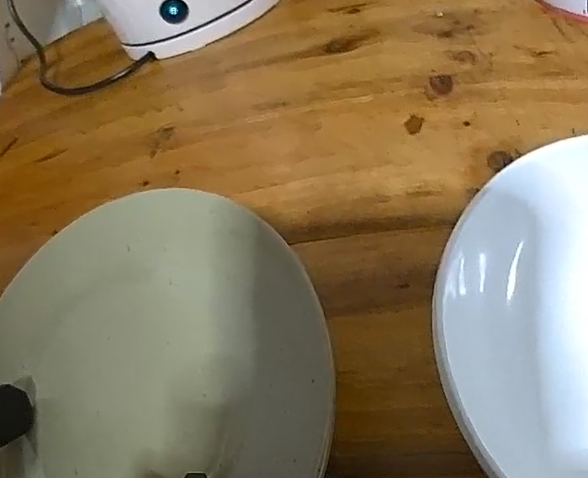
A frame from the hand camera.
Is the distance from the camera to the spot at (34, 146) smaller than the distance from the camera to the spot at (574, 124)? No
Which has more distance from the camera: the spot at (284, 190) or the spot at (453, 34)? spot at (453, 34)
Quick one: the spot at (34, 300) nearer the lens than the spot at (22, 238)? Yes
